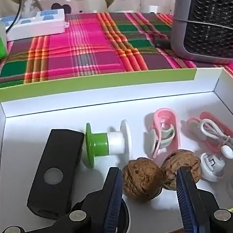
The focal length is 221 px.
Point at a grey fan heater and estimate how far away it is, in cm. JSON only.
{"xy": [211, 24], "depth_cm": 27.7}
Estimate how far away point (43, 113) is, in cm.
19.5
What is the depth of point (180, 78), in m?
0.231
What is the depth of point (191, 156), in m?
0.154
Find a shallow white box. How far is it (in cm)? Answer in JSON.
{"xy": [113, 95], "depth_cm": 21.4}
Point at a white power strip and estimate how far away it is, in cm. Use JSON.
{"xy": [38, 24], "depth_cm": 31.6}
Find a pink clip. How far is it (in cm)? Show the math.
Pixel: (163, 131)
Edges: (152, 133), (178, 132)
Span in the image = sqrt((178 - 152)^2 + (133 - 132)^2) = 26 px
Actual span ≈ 2.3 cm
Distance = focal length * actual span / span in the image = 221 * 2.3 / 26 = 19.5 cm
